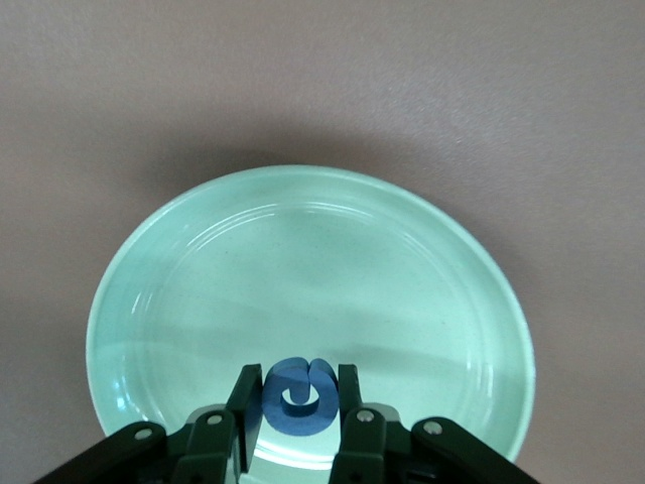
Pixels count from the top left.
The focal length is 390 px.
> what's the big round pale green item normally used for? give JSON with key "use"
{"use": "serving or holding food"}
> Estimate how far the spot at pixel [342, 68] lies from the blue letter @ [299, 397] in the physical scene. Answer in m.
0.132 meters.
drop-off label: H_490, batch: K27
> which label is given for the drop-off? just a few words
H_490
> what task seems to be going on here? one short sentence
The gripper seems to be placing a curled blue piece on a green plate or picking it up from there.
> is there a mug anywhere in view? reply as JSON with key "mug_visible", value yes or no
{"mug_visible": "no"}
